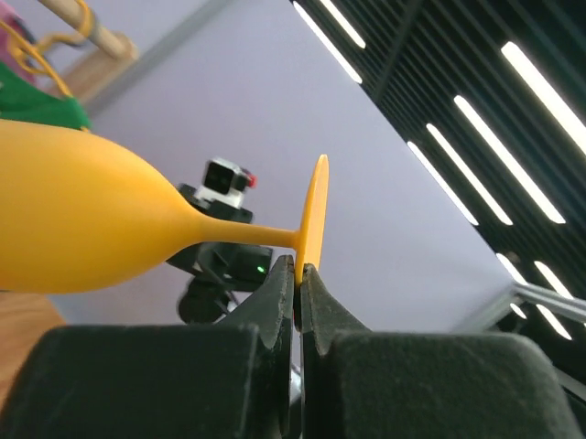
Between the bowl at pixel (74, 215) and the point at (472, 300), what's closest to the camera? The bowl at pixel (74, 215), I think.
Does the point at (474, 58) appear deeper in the image than the point at (428, 78)? No.
Which one is more in the foreground, the point at (126, 204) or the point at (472, 350)? That's the point at (472, 350).
What's the z-distance of the point at (349, 296) from the camera? It's about 88.4 centimetres away.
Camera distance of the point at (118, 65)? Its depth is about 54.5 centimetres.
Using depth, how far is the bowl at pixel (74, 215) from the point at (472, 350)? Best guess: 11.7 centimetres.
